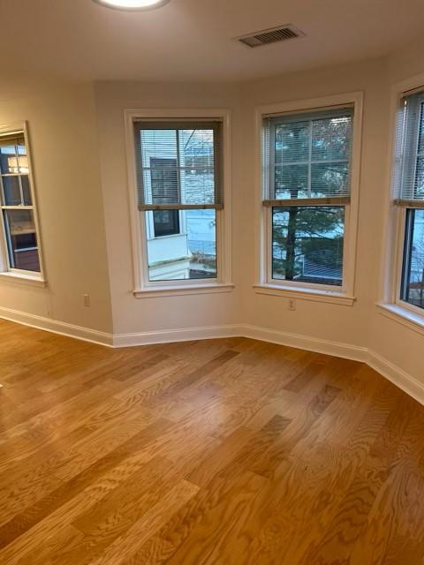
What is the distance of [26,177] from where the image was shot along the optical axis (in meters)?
4.36

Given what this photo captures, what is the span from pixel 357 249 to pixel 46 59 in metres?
2.72

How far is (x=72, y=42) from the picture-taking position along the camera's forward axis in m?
2.57

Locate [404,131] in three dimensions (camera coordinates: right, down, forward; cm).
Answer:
(137, -107, 293)

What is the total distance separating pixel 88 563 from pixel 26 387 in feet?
6.02

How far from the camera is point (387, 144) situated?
3.07 metres

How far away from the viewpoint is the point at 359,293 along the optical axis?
3.43 metres

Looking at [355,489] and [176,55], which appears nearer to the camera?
[355,489]

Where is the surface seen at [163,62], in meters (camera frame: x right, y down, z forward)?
(-0.35, -1.61, 3.00)

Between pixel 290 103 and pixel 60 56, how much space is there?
1.81 m

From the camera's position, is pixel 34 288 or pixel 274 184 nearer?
pixel 274 184

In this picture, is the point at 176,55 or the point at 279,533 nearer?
the point at 279,533

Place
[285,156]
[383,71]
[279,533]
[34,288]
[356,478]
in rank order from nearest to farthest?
[279,533] → [356,478] → [383,71] → [285,156] → [34,288]

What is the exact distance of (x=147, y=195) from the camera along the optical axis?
12.3ft

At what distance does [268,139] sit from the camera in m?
3.67

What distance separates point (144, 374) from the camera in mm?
3361

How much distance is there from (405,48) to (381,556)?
298 cm

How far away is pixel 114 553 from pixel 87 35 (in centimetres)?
274

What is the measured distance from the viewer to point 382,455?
7.55 ft

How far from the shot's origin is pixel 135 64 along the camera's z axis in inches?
119

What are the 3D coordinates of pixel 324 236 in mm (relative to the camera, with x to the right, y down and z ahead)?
(982, -404, 3582)

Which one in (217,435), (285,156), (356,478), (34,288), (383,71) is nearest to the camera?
(356,478)

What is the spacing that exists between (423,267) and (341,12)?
1.74 meters
